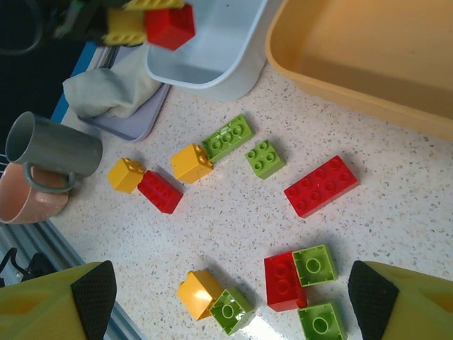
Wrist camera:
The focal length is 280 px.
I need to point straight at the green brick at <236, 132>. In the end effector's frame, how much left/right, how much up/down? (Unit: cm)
Right 0.9 cm and down 3.5 cm.
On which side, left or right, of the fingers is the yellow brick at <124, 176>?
Left.
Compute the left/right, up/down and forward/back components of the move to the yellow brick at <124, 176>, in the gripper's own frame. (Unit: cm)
Left 14.8 cm, down 10.6 cm and forward 28.1 cm.
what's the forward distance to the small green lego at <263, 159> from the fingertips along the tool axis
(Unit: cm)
21.0 cm.
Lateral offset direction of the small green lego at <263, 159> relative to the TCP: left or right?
Right.
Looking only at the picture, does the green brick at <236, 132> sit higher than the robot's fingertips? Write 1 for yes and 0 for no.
1.
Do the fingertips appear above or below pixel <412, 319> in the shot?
Above.
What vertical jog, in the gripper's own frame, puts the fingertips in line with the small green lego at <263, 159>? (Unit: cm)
Down 4.8 cm.
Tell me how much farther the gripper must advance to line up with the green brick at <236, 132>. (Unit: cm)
26.1 cm.
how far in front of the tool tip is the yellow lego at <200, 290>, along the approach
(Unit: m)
0.137 m.
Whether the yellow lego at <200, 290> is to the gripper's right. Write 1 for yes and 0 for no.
0
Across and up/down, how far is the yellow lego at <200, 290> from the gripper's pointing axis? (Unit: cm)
Left 3.0 cm and down 16.7 cm.
